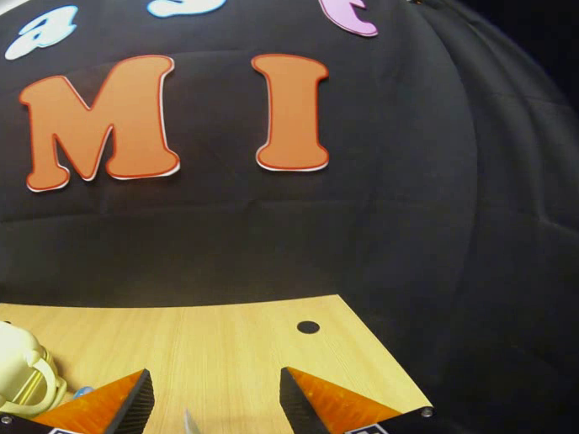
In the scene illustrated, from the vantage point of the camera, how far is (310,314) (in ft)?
2.008

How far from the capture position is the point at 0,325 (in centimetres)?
21.1

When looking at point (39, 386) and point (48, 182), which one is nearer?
point (39, 386)

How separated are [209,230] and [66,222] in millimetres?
329

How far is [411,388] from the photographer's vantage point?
0.363 m

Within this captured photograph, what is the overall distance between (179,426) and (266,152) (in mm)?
573

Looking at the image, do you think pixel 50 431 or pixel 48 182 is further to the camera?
pixel 48 182

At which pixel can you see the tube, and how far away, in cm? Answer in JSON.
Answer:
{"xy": [195, 433], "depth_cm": 24.7}

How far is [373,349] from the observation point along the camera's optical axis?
1.593ft

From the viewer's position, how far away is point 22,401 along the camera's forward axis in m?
0.137

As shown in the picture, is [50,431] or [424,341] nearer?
[50,431]

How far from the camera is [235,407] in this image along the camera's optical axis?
31.5 centimetres

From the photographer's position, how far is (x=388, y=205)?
0.662 m

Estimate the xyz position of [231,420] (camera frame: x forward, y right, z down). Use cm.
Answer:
(28.7, -5.9, 33.6)

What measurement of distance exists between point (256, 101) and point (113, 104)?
279 mm

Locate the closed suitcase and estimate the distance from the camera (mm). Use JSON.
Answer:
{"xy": [2, 370], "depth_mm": 140}

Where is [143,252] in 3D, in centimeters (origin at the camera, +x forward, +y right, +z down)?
(52.6, -31.8, 8.5)

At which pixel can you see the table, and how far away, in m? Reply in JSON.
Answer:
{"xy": [225, 341], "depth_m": 0.489}

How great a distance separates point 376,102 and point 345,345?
0.608 meters

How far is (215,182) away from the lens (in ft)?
1.724
